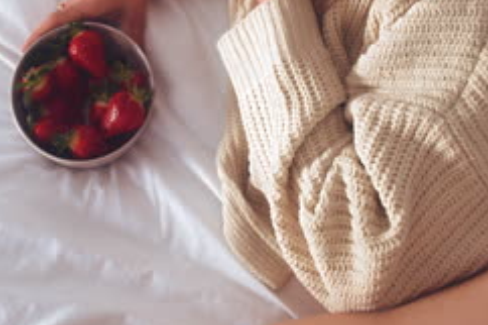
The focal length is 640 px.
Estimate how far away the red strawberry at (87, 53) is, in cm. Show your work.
Endpoints: (90, 29), (91, 75)
True size: about 6.2 cm
Size in the image = sqrt((91 - 90)^2 + (75 - 29)^2) = 46 px
Distance from the camera = focal length * true size / size in the image = 640 * 6.2 / 46 = 86.3 cm
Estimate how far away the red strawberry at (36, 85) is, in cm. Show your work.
Endpoints: (36, 66), (36, 101)
True size: about 4.6 cm
Size in the image = 101 - 66 = 35 px
Distance from the camera = focal length * true size / size in the image = 640 * 4.6 / 35 = 84.1 cm
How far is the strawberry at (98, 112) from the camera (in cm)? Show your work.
Endpoints: (106, 93), (94, 125)
True size: about 4.5 cm
Size in the image = sqrt((106 - 94)^2 + (125 - 93)^2) = 34 px
Distance from the camera = focal length * true size / size in the image = 640 * 4.5 / 34 = 84.7 cm
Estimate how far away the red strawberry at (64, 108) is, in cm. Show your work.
Endpoints: (42, 107), (83, 112)
True size: about 5.4 cm
Size in the image = sqrt((83 - 42)^2 + (112 - 107)^2) = 41 px
Distance from the camera = focal length * true size / size in the image = 640 * 5.4 / 41 = 84.3 cm
